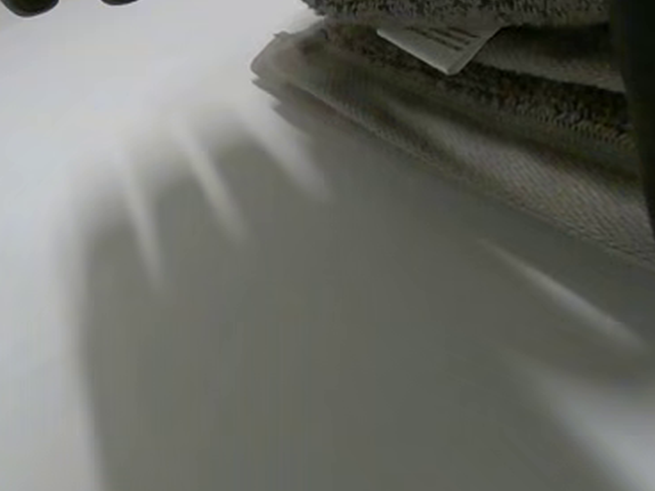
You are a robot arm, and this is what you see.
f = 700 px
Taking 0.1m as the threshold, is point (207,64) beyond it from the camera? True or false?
true
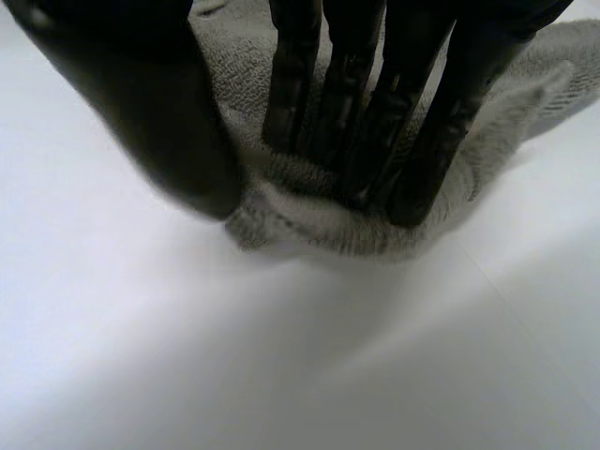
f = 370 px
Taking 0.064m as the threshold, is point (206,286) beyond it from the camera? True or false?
true
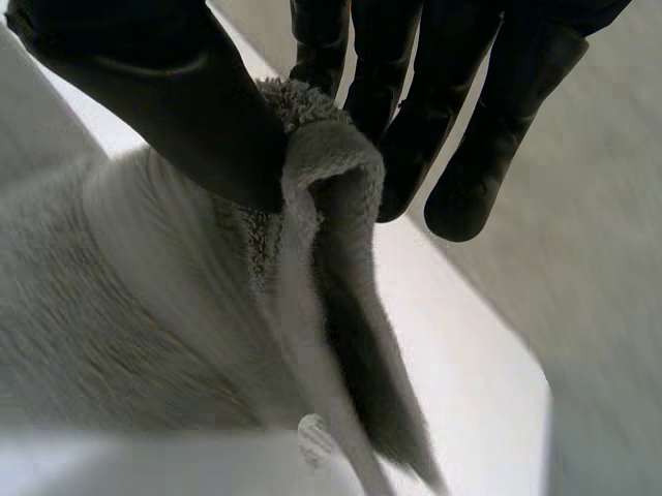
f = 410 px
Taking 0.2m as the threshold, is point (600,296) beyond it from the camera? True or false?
true
